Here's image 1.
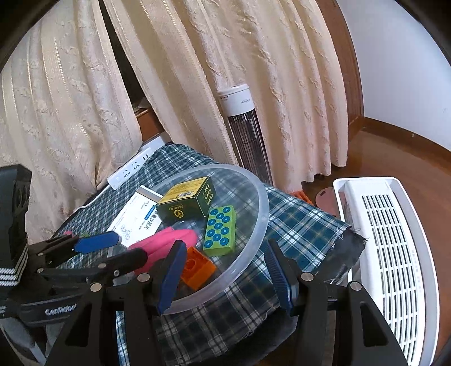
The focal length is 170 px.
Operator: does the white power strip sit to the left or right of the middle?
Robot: left
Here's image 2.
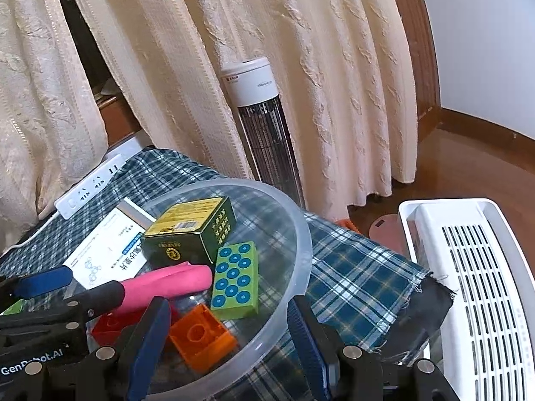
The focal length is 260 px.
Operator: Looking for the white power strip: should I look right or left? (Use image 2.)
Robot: left
